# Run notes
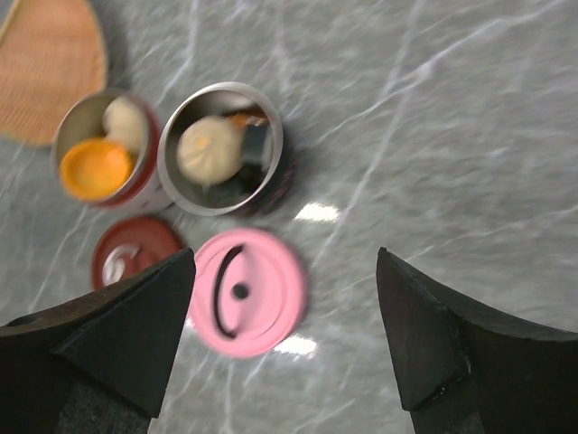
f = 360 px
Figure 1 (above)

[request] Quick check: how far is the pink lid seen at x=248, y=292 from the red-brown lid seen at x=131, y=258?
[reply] 6 inches
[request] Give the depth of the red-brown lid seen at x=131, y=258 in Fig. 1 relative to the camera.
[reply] 15 inches
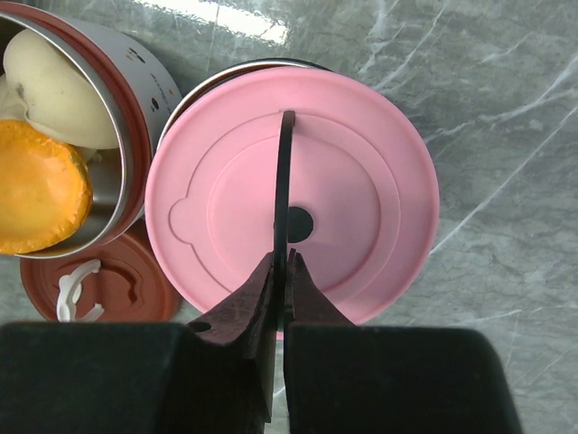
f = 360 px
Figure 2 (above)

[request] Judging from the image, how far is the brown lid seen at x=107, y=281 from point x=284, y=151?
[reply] 8 inches
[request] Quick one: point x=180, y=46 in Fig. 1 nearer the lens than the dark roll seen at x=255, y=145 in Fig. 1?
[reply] No
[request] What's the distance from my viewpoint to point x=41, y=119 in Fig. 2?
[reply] 6 inches
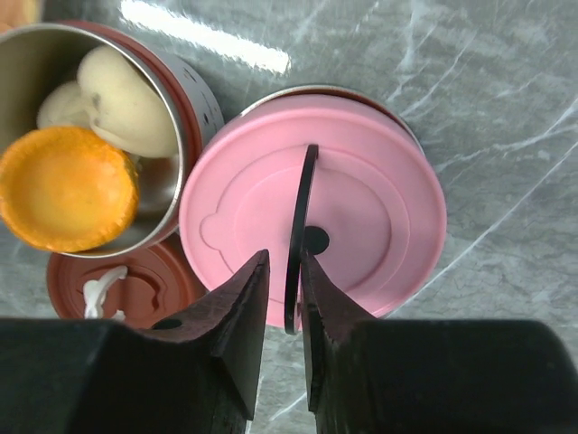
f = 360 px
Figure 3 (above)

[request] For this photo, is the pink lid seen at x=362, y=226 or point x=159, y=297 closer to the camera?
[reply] The pink lid seen at x=362, y=226
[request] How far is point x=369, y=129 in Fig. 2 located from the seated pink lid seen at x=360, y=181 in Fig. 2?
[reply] 1 inch
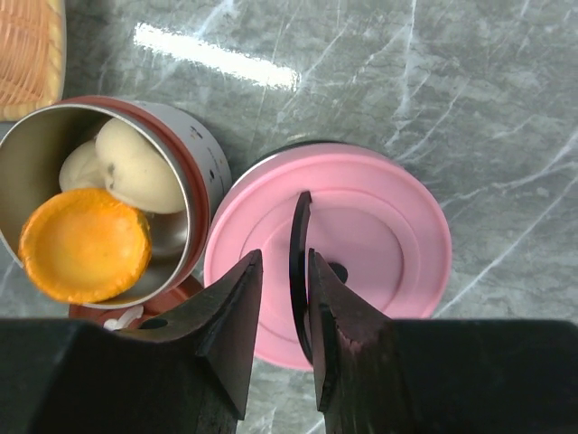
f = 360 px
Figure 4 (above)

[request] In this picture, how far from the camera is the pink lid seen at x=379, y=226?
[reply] 7 inches
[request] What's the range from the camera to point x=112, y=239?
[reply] 8 inches
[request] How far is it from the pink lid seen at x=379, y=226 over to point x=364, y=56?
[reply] 5 inches
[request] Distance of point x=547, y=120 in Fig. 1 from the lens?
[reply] 12 inches
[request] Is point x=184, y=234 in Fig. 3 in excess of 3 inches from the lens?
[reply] Yes
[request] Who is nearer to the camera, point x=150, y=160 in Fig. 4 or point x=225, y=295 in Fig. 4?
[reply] Point x=225, y=295 in Fig. 4
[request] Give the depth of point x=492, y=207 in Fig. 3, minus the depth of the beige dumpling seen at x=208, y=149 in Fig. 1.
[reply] -2 inches
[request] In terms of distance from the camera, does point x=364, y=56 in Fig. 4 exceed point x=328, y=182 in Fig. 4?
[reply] Yes
